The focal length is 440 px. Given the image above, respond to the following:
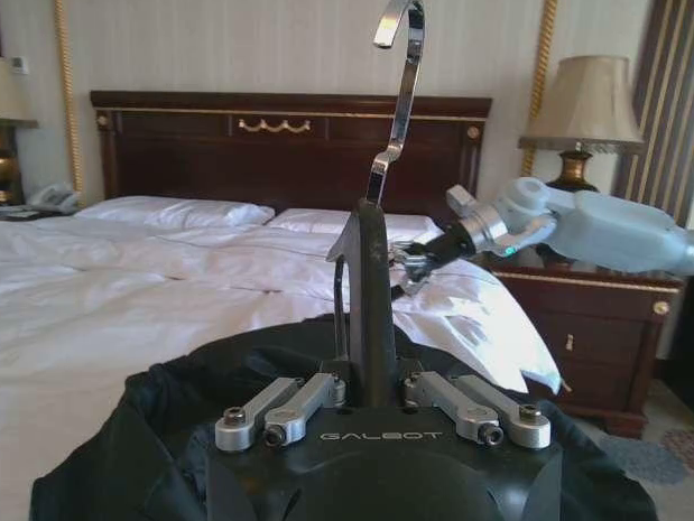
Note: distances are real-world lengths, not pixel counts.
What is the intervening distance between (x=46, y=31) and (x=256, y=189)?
1.389 meters

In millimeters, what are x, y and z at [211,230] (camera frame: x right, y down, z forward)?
(-451, -100, 1466)

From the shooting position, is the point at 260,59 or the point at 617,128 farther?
the point at 260,59

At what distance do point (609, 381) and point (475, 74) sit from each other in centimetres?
135.7

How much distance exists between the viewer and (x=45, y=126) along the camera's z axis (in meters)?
2.410

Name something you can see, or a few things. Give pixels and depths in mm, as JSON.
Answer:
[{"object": "jacket", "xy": [151, 442], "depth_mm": 406}]

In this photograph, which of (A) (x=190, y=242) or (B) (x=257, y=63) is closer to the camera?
(A) (x=190, y=242)

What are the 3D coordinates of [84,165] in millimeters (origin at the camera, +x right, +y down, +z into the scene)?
(-1446, -525, 2416)

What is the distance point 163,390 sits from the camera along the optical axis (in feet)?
1.602

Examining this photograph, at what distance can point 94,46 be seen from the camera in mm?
2251

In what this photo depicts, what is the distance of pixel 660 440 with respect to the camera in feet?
5.231

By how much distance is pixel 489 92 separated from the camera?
1.942 metres

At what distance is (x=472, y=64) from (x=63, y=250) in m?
1.736

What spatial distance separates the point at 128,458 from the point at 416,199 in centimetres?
181.3

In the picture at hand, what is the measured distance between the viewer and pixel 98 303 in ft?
3.196

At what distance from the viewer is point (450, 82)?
1965 millimetres

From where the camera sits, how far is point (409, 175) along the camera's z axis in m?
2.047

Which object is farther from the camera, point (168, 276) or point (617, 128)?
point (617, 128)
